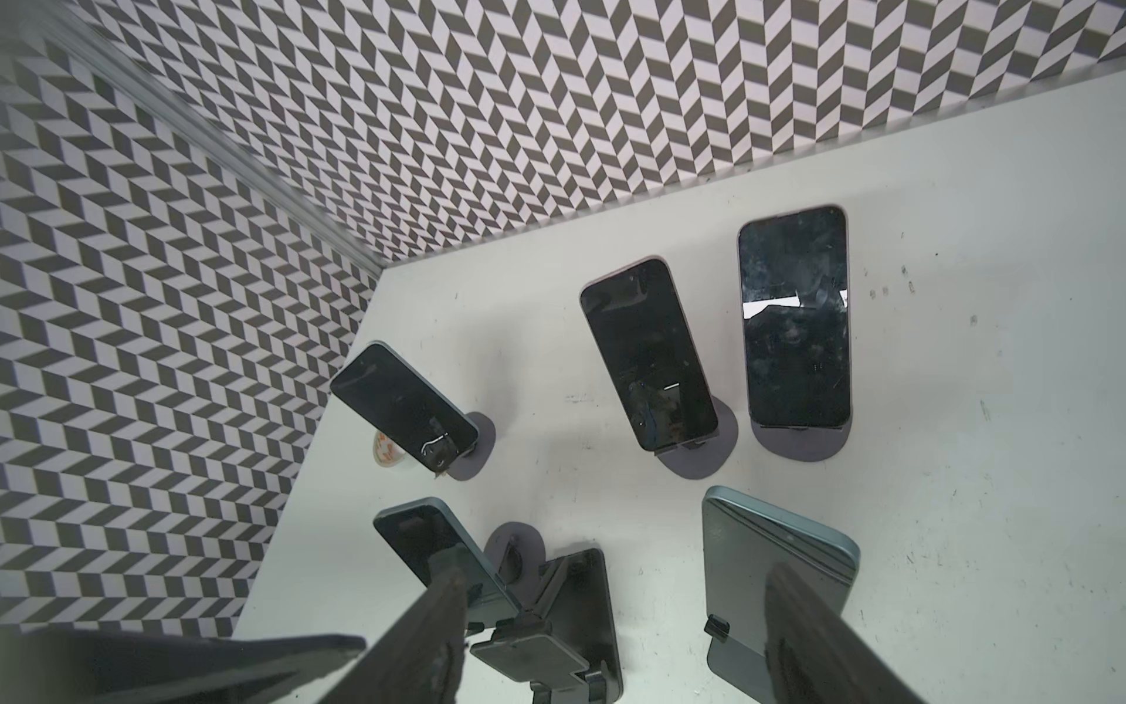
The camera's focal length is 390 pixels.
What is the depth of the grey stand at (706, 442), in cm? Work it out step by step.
Real size ≈ 7.8 cm
Edges: (676, 474), (733, 414)
Size in the image = √((733 - 676)² + (474 - 414)²) = 83 px
Depth = focal length × real size / size in the image = 390 × 7.8 / 83 = 36.7 cm
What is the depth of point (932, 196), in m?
0.39
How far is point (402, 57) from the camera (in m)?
0.46
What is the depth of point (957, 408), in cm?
31.0
